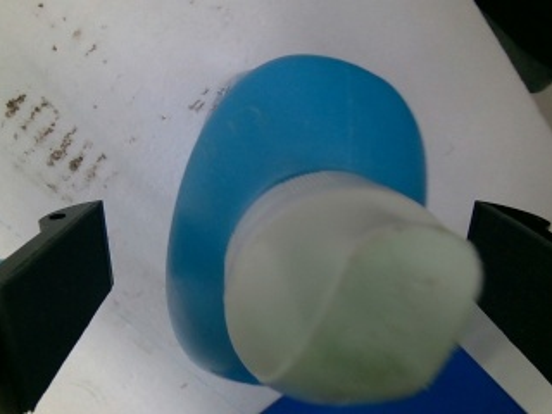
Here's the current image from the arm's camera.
Q: Camera distance of the spot at <114, 380>?
[A] 51.9 cm
[B] 26.3 cm
A: B
Q: Give the 3D distance separating the spot at <119, 385> and the spot at <551, 204>.
[A] 12.7 cm
[B] 20.7 cm
[C] 33.7 cm
[D] 7.8 cm
A: C
Q: Find the distance between the spot at <464, 204> and the camera.
[A] 54.6 cm
[B] 6.5 cm
[C] 13.2 cm
[D] 26.8 cm
A: D
Q: How far away from the viewer does the spot at <138, 140> sit?
[A] 22.2 cm
[B] 65.0 cm
[C] 38.0 cm
[D] 13.0 cm
A: A
Q: Checking: how far is the spot at <119, 385> from my camera right now?
[A] 6.9 cm
[B] 10.8 cm
[C] 26.5 cm
[D] 16.9 cm
A: C
